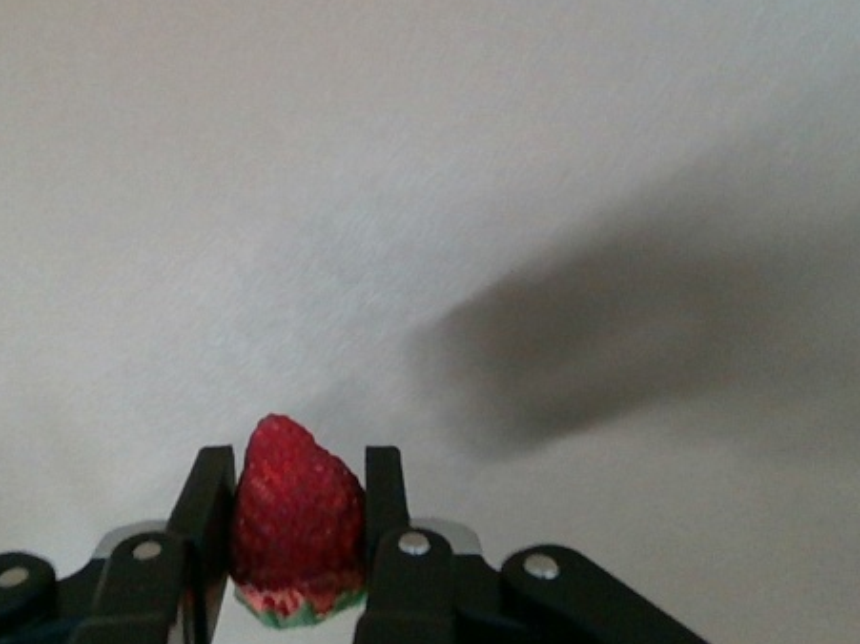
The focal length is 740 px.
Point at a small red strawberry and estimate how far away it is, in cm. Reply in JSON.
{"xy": [298, 507], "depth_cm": 13.8}
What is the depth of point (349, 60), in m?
0.19
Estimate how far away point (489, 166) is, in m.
0.18
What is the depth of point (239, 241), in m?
0.22
